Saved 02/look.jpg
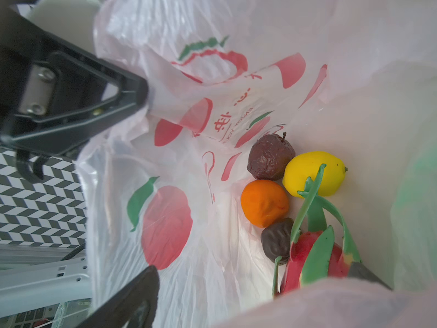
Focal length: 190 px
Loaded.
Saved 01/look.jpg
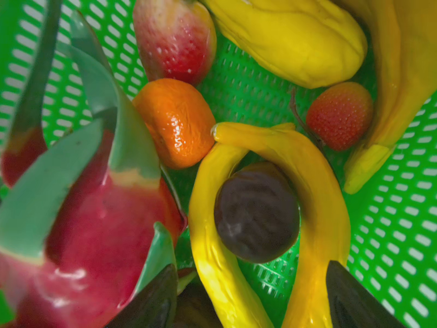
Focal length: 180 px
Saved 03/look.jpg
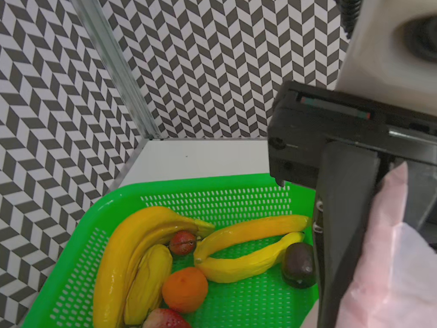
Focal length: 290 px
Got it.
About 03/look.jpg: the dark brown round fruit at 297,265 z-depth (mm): 377
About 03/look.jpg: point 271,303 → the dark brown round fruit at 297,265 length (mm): 65
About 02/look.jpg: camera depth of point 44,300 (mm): 318
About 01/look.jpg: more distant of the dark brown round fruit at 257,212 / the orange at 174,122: orange
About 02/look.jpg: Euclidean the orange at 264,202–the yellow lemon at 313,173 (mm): 70
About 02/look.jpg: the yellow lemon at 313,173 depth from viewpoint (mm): 194
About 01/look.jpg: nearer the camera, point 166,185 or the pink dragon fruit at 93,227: pink dragon fruit at 93,227
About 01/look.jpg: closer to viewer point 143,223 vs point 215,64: point 143,223
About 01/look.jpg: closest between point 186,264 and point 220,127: point 220,127
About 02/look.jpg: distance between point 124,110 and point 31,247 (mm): 771
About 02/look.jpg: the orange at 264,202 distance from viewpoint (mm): 232
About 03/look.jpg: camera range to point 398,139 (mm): 103
